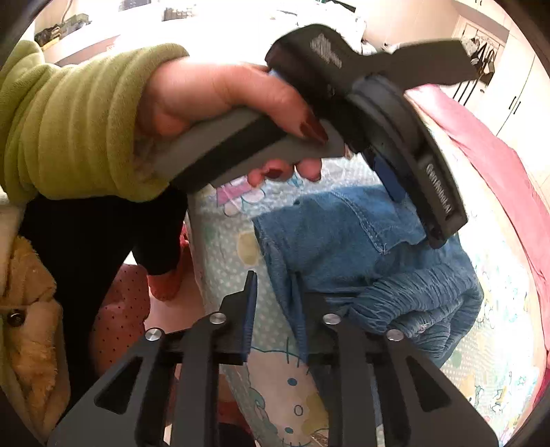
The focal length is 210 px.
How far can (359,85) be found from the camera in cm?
6.7

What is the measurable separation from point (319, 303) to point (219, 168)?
0.09 metres

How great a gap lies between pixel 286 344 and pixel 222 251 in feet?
0.30

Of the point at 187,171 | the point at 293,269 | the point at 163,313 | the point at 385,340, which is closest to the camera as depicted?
the point at 385,340

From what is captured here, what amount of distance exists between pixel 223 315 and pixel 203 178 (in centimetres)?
8.0

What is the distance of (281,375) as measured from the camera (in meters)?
0.12

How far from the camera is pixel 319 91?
0.07 metres

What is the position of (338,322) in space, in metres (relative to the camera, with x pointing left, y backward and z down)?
(-0.025, -0.074, 0.039)

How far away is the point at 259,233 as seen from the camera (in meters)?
0.16

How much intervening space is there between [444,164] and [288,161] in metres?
0.08

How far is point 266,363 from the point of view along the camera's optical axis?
127 mm

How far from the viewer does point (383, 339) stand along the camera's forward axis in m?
0.06

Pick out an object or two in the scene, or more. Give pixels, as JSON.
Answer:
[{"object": "green sleeve", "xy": [69, 120]}]

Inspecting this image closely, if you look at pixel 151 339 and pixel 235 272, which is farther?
pixel 235 272

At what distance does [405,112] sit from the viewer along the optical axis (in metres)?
0.06

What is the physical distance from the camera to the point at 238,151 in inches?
4.44

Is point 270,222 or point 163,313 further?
point 163,313

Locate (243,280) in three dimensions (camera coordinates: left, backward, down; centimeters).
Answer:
(2.4, -15.6, 4.3)
